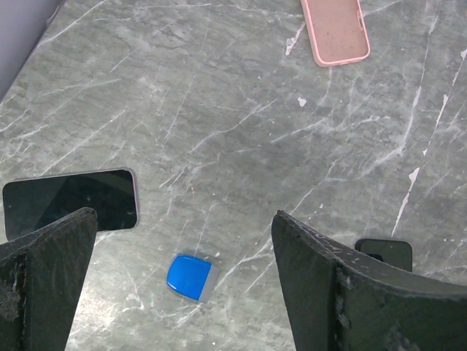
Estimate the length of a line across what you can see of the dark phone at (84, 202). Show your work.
True size ≈ 14.8 cm
Opposite edges: (4, 210), (135, 198)
Size in pixels = sqrt((135 - 4)^2 + (210 - 198)^2) = 132 px
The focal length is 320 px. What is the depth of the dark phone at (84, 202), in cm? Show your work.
Distance from the camera = focal length * true size / size in pixels = 320 * 14.8 / 132 = 35.9 cm
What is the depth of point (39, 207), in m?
0.359
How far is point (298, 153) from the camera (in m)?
0.400
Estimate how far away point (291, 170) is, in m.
0.397
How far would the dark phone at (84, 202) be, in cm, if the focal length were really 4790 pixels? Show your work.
Distance from the camera = focal length * true size / size in pixels = 4790 * 14.8 / 132 = 537.1 cm
